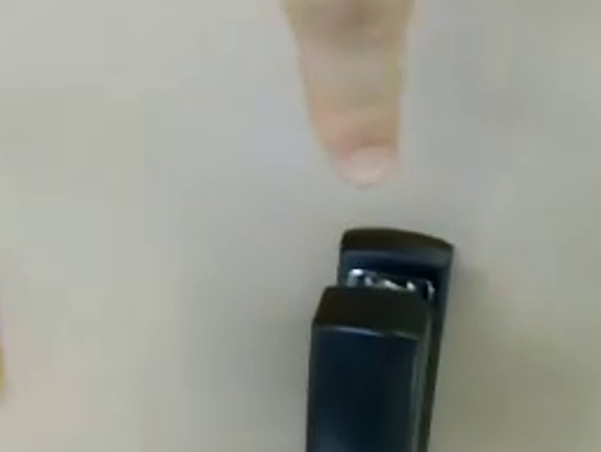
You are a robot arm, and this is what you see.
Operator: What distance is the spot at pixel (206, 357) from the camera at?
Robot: Roughly 270 mm from the viewpoint.
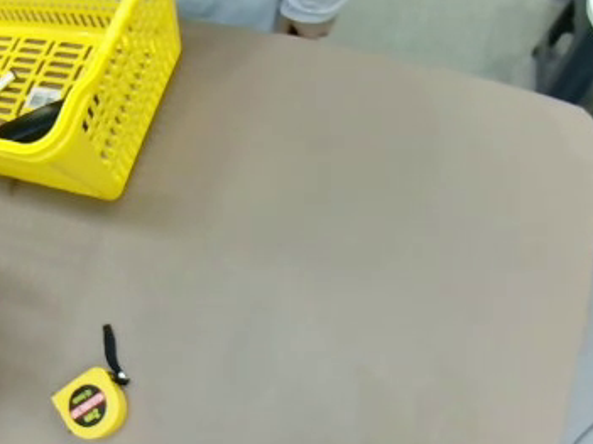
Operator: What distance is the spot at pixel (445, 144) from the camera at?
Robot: Roughly 586 mm from the viewpoint.
